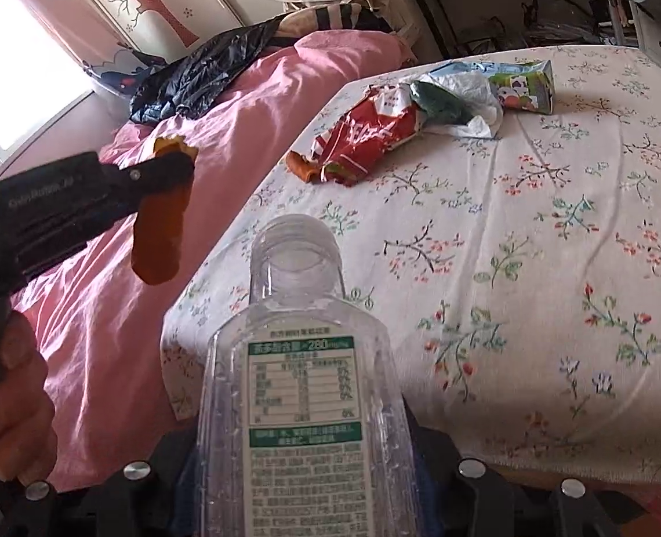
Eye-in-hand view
Which one is more in the foreground, the spot at [580, 432] or the spot at [369, 372]? -> spot at [369, 372]
Which is further into the scene, the spot at [575, 201] or the spot at [208, 203]? -> spot at [208, 203]
Distance of the spot at [322, 254] from the lens (m)? -> 0.141
